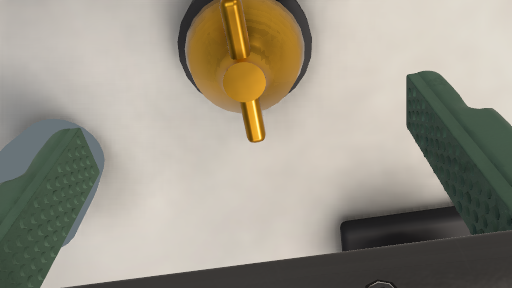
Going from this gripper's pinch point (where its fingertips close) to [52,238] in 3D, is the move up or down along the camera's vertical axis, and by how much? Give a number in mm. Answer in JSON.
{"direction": "down", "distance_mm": 33}

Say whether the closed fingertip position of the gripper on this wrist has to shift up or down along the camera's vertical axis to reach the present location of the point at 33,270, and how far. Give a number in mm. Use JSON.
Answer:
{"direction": "down", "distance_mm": 39}

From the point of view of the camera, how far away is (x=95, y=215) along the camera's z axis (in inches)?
10.08

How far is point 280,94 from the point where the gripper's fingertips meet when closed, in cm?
3.7

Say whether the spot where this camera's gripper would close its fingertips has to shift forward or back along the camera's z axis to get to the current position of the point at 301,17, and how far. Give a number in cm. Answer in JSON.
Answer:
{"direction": "forward", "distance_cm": 3.6}

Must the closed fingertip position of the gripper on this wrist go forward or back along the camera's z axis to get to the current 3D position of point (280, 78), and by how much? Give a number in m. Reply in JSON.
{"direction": "forward", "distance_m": 0.023}

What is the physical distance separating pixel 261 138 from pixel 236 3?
5.5cm

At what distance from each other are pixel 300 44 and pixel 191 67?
4.6 centimetres

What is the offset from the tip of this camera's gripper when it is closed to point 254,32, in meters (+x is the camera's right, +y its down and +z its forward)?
(0.004, -0.036, 0.014)

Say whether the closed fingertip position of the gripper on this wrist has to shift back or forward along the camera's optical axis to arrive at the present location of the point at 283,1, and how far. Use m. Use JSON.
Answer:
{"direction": "forward", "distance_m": 0.033}

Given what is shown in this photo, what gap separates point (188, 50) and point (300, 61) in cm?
4.7

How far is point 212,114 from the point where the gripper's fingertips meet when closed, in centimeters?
7.3

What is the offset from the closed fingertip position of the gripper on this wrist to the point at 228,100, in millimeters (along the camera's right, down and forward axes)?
(-7, -12, 27)

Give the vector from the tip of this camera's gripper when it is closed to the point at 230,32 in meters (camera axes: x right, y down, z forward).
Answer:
(-0.005, -0.034, 0.005)

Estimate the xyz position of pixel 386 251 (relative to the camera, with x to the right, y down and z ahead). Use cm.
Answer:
(1.9, 1.6, 6.4)

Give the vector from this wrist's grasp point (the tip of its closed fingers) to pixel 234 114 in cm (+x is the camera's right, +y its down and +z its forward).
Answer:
(-0.7, -0.9, 7.1)

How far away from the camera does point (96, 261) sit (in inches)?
10.83

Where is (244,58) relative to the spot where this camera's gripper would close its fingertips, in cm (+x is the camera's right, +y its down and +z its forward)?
(0.0, -2.5, 1.0)

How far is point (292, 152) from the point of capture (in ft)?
0.773

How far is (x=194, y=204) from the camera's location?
9.96 inches
